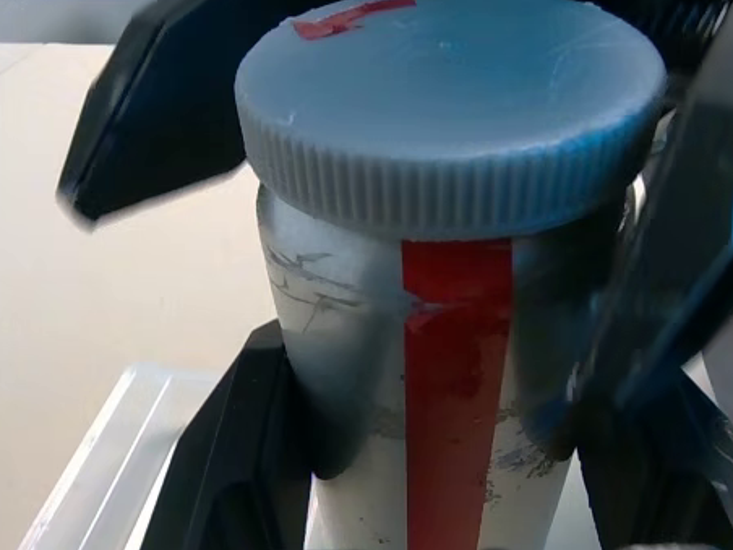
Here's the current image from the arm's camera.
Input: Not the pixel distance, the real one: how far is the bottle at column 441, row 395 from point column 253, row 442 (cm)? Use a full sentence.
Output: Taking depth into account, the bottle at column 441, row 395 and point column 253, row 442 are 2.8 cm apart.
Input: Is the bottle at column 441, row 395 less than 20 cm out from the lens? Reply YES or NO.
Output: YES.
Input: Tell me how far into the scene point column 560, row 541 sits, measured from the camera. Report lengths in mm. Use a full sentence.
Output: Along the camera's viewing axis, point column 560, row 541 is 249 mm out.
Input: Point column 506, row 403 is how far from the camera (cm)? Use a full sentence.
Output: From the viewpoint of this photo, point column 506, row 403 is 9.3 cm away.
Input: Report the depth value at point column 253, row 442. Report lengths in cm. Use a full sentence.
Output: From where the picture was taken, point column 253, row 442 is about 9.1 cm away.
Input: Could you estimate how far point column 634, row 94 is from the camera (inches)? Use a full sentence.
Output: The distance from the camera to point column 634, row 94 is 2.9 in.
